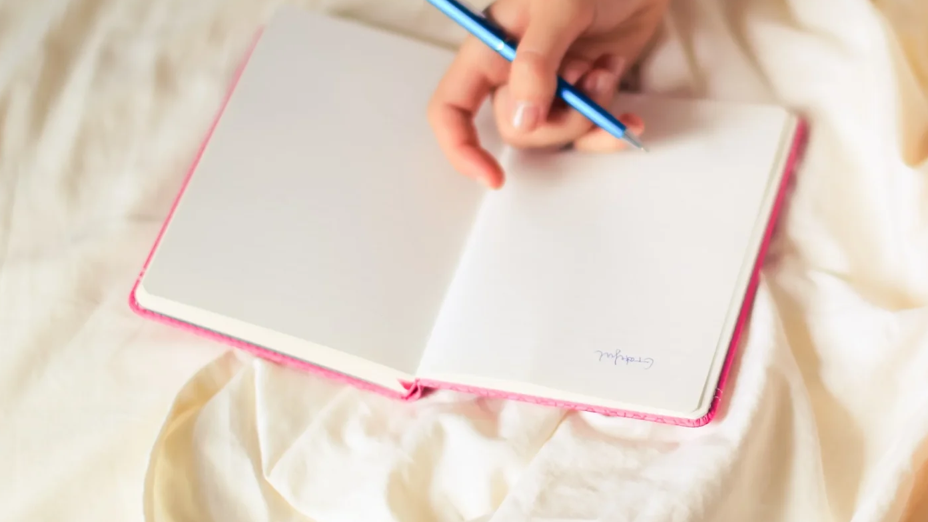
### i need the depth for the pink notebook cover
80 cm.

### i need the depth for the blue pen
81 cm.

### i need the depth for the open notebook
83 cm.

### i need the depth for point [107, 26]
90 cm.

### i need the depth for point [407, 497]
78 cm.

